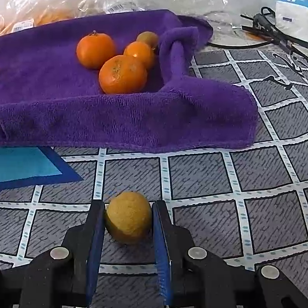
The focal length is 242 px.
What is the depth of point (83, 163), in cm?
16.7
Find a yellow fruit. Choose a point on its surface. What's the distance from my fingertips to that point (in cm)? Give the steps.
Where the fingertips would meet: at (130, 212), depth ≈ 12.9 cm
Yellow fruit: at (128, 216), depth ≈ 10.6 cm
Forward = object depth − fingertip depth = 10.6 − 12.9 = -2.3 cm
Right of the fingertips ≈ -0.1 cm
Down from the fingertips ≈ -0.5 cm
Distance = √(forward² + right² + down²) = √((-2.3)² + (-0.1)² + (-0.5)²) = 2.4 cm
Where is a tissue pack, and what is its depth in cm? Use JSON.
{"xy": [302, 23], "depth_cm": 26.0}
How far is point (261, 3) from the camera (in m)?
0.39
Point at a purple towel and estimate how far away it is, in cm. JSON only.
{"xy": [61, 119], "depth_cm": 16.5}
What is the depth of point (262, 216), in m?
0.12
